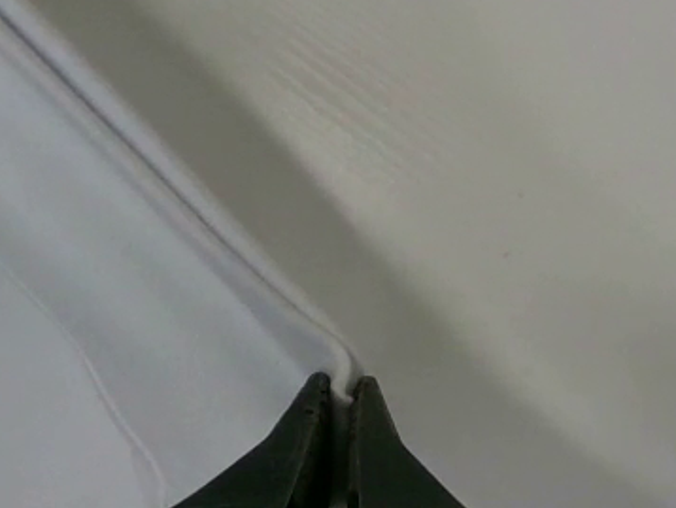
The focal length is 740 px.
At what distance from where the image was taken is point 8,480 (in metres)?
0.277

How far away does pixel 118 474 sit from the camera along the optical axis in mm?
274

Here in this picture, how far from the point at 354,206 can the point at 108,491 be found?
0.139m

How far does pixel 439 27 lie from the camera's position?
271mm

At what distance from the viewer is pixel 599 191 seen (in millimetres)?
261

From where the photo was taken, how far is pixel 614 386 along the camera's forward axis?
0.840ft

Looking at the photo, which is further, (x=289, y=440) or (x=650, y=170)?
(x=650, y=170)

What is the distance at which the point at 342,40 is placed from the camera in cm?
27.5

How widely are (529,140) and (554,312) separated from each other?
0.203 ft

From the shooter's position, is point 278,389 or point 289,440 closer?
point 289,440

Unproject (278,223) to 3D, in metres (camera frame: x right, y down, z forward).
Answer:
(-0.021, -0.011, 0.273)

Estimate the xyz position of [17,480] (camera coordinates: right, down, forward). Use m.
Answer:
(-0.119, 0.085, 0.276)

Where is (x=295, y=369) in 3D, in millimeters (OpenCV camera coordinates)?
(-13, 37, 237)

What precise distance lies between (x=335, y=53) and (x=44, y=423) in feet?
0.568

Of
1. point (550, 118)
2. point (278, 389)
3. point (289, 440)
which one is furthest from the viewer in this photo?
point (550, 118)

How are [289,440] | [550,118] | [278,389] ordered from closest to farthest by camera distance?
[289,440], [278,389], [550,118]

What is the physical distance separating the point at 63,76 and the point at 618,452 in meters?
0.240

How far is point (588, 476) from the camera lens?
0.255 m

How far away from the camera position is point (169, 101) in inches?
11.04

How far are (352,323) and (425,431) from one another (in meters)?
0.047

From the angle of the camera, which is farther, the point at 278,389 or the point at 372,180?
the point at 372,180

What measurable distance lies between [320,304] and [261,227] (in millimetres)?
35

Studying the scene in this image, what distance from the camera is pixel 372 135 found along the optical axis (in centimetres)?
27.2
